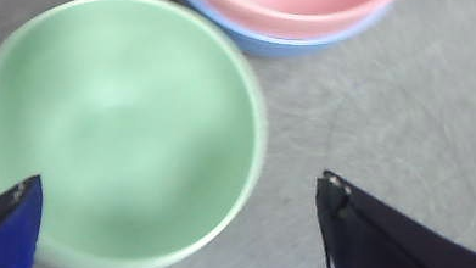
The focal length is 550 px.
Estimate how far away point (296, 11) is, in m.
0.39
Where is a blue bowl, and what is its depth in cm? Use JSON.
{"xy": [262, 45], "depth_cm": 33.5}
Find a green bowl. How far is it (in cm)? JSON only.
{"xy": [118, 98], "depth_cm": 36.3}
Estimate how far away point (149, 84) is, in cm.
36.0
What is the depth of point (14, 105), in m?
0.32
